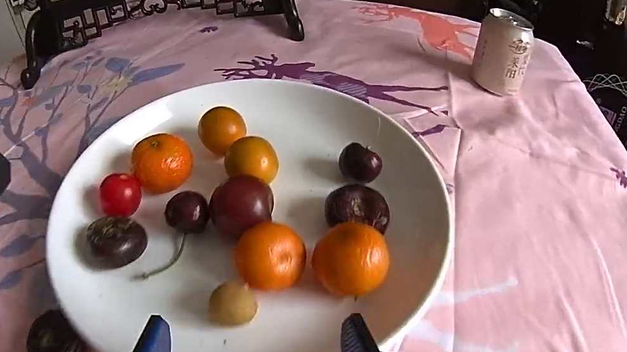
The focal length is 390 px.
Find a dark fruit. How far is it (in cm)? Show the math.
Pixel: (356, 202)
Edges: (325, 203), (389, 211)
Apparent size = √((389 - 325)² + (211 - 203)²) = 64 px
Physical size ≈ 4.0 cm
Depth = focal length × physical size / apparent size = 390 × 4.0 / 64 = 24.4 cm
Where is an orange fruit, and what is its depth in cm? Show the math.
Pixel: (269, 256)
Edges: (234, 256), (305, 256)
Apparent size = 305 - 234 = 71 px
Physical size ≈ 3.8 cm
Depth = focal length × physical size / apparent size = 390 × 3.8 / 71 = 20.9 cm
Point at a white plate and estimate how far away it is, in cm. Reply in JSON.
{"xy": [293, 338], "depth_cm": 19.9}
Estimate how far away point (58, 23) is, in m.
0.45
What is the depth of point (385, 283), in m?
0.21
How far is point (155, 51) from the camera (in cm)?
45.0
